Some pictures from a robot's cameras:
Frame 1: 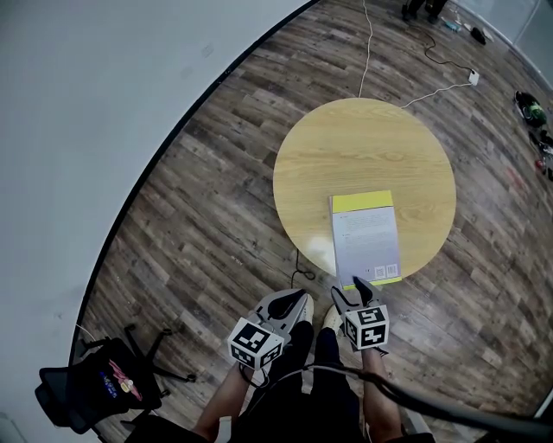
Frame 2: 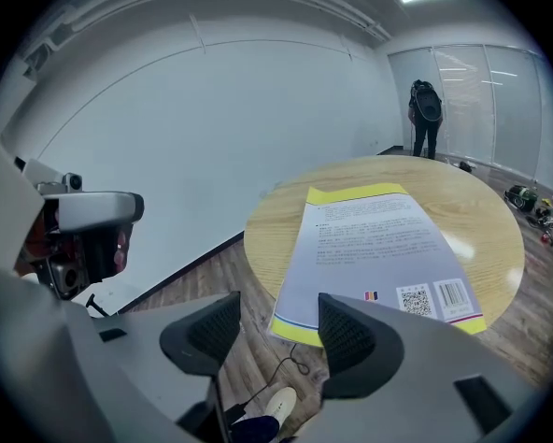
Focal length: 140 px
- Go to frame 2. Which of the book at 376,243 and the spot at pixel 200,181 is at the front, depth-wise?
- the book at 376,243
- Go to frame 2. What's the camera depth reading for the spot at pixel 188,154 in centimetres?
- 112.5 centimetres
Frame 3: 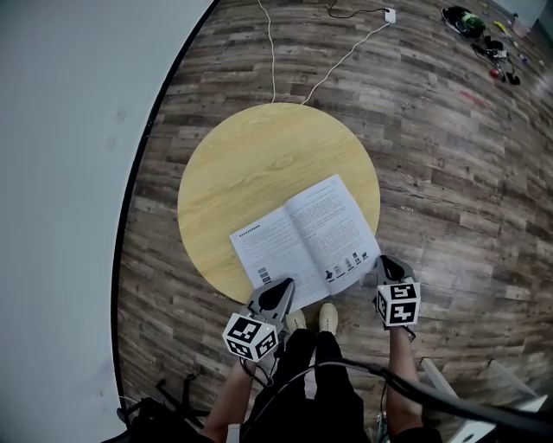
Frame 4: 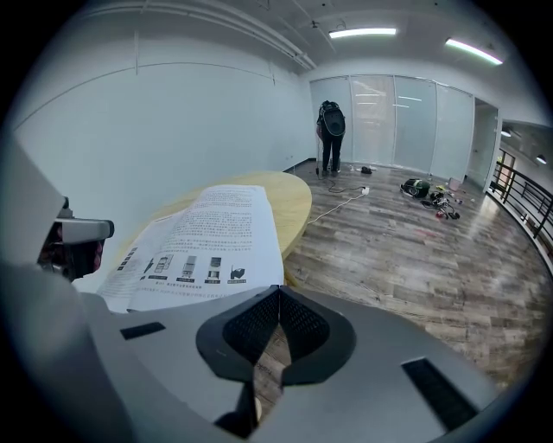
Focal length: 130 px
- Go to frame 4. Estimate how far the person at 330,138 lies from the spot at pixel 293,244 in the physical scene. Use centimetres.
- 259.2 centimetres
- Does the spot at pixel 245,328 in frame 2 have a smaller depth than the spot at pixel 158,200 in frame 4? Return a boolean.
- true
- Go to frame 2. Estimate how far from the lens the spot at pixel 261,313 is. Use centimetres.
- 83.0 centimetres
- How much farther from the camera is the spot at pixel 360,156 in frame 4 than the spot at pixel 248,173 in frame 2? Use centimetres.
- 157.4 centimetres
